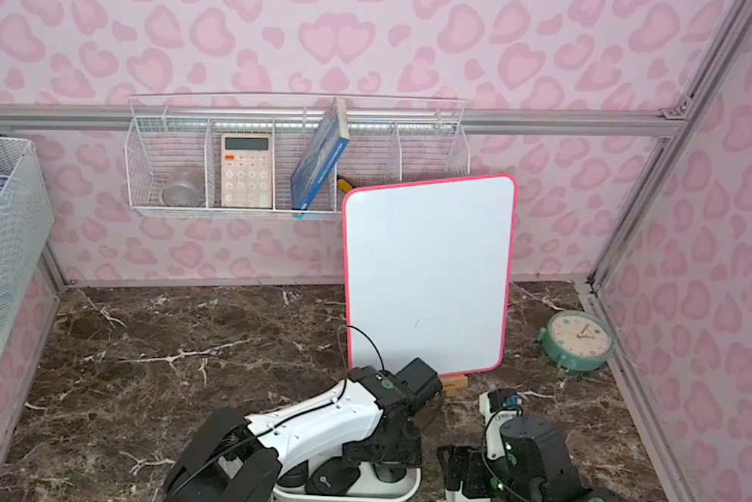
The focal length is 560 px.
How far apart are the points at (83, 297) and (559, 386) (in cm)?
98.3
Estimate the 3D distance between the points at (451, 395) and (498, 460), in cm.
30.8
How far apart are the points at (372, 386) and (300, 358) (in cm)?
40.8
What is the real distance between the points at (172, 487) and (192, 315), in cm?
63.2
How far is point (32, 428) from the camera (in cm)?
101.0
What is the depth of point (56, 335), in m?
1.148
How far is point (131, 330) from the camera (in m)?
1.168
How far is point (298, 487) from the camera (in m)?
0.922
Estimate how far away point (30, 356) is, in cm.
117.1
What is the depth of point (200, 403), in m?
1.040
